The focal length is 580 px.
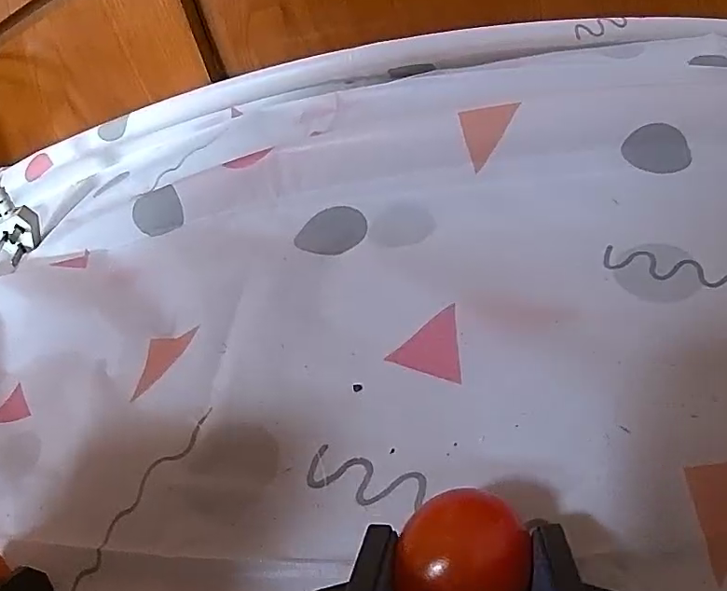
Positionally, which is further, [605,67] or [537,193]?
[605,67]

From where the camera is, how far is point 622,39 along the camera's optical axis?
30.9cm

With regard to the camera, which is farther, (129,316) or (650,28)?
(650,28)

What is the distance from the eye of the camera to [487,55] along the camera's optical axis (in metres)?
0.344

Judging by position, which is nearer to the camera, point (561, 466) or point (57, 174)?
point (561, 466)

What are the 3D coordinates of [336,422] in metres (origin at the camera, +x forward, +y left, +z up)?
(0.162, 0.008, -0.036)

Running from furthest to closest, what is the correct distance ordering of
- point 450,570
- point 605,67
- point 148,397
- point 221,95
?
1. point 221,95
2. point 605,67
3. point 148,397
4. point 450,570

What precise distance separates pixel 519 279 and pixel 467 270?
0.020m

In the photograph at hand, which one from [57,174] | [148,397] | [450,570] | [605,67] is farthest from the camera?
[57,174]

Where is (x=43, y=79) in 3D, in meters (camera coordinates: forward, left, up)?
(0.425, 0.286, 0.198)

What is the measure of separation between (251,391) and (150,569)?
0.066 m

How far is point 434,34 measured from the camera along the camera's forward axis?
0.347 metres

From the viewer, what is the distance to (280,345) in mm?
195

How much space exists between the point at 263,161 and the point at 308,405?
135mm

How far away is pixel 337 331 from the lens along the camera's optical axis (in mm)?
193

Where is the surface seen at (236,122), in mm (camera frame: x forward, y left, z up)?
(367, 87, 116)

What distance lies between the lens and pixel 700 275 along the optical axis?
167 millimetres

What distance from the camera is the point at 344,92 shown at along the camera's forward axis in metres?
0.358

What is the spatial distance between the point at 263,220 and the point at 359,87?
145mm

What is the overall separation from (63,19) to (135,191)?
0.644 feet

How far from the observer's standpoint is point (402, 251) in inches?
8.60

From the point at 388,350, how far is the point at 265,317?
5.4 cm

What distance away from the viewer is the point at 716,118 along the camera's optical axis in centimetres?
20.6
